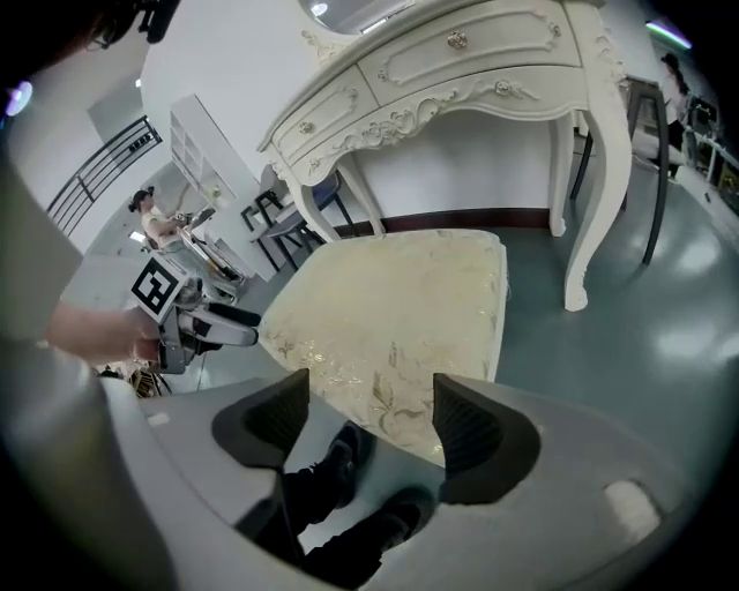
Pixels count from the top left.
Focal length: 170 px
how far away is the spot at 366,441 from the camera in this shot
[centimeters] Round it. ~43 centimeters
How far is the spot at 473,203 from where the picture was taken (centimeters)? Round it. ~70 centimeters
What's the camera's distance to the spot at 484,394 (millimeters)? ~53 millimeters
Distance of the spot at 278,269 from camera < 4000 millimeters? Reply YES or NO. YES
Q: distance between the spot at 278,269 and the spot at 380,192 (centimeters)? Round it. ~119 centimeters
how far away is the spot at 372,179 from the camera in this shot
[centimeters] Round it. ~85 centimeters
